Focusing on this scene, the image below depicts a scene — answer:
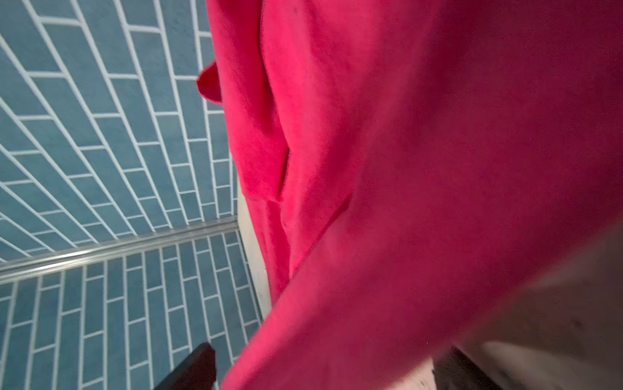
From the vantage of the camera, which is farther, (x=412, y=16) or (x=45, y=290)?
(x=45, y=290)

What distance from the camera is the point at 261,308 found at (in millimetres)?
559

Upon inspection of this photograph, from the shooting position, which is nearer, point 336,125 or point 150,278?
point 336,125

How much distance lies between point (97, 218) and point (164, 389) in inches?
26.06

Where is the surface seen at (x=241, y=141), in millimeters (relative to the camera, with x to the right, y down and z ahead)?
(-40, -28, 146)

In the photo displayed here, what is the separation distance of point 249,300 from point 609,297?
0.693 m

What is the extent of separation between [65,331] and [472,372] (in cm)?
79.0

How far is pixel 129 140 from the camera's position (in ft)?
1.477

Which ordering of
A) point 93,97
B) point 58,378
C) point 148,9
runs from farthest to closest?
point 58,378
point 93,97
point 148,9

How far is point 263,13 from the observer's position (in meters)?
0.123

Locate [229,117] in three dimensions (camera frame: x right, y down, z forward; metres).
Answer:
(-0.044, -0.039, 0.139)

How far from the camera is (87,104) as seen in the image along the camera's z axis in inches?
15.08

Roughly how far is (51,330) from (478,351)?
31.66 inches

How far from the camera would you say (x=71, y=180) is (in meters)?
0.467

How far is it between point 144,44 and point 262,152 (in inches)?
12.81

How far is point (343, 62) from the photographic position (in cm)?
10.2

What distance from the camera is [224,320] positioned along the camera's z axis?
0.616 m

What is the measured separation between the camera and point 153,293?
24.39 inches

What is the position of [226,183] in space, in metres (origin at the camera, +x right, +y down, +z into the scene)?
(-0.215, -0.024, 0.634)

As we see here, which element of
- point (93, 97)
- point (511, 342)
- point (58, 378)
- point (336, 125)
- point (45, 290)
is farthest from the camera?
point (45, 290)

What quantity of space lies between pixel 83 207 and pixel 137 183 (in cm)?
11.8

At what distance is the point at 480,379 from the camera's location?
0.217ft

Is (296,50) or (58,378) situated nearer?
(296,50)
